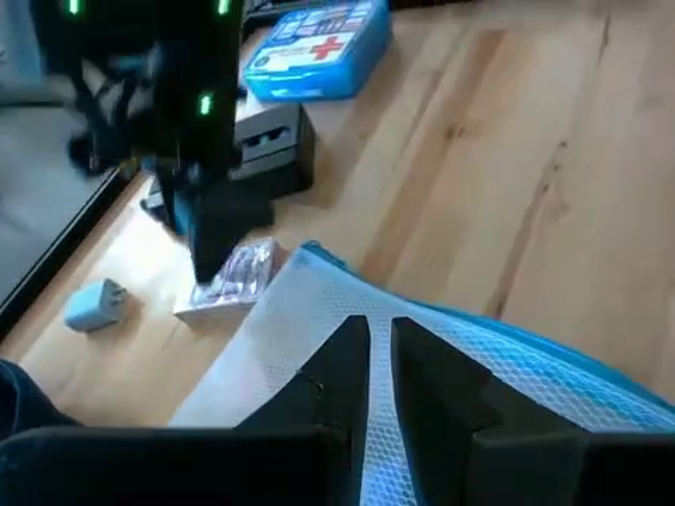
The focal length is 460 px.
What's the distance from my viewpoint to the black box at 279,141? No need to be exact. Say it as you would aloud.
forty-five centimetres
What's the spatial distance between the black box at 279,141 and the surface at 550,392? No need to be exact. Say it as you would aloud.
thirty-three centimetres
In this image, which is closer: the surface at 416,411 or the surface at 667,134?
the surface at 416,411
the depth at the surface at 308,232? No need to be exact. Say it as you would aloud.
forty-two centimetres
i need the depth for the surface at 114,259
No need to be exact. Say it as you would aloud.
fifty-one centimetres
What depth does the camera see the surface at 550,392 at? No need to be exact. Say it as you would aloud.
twenty-three centimetres
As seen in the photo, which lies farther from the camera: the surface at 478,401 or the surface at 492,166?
the surface at 492,166
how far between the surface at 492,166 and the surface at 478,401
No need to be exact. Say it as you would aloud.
thirty-five centimetres
